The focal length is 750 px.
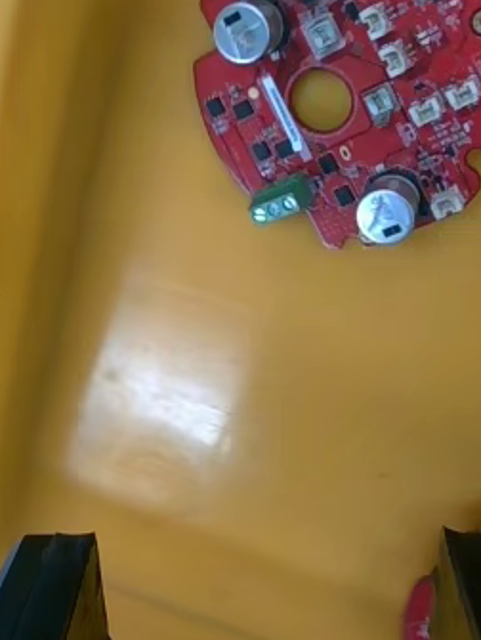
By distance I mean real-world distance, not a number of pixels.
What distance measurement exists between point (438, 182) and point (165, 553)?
17.7cm

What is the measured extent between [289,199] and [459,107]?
5.4 centimetres

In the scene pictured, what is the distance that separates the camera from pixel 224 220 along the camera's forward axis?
0.781 feet

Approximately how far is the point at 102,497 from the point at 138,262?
0.098 m

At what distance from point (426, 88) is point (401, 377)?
9.7 cm

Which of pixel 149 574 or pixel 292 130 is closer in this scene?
pixel 292 130

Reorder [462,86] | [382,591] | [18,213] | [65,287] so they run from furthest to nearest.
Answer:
[382,591] > [65,287] > [18,213] > [462,86]

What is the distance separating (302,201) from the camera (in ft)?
0.703

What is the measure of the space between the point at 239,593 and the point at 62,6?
0.725 feet

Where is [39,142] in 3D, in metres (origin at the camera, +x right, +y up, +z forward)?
(-0.055, 0.048, 0.201)

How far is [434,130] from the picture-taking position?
201 millimetres

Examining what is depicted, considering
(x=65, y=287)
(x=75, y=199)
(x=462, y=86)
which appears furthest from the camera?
(x=65, y=287)

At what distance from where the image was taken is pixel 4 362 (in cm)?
24.2

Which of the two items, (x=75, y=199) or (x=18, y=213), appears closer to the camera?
(x=18, y=213)

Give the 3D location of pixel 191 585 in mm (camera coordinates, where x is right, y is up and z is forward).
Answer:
(-18, -99, 304)

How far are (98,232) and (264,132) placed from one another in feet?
0.223

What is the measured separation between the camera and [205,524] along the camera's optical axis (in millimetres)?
291

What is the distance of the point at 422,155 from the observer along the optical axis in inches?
8.09

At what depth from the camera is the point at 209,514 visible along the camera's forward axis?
11.39 inches

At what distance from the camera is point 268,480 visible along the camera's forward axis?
0.277 meters

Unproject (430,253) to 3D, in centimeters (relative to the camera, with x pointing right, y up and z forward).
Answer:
(5.8, 2.1, 22.9)

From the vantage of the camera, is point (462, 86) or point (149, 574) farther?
point (149, 574)

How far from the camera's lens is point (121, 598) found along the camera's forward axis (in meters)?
0.308
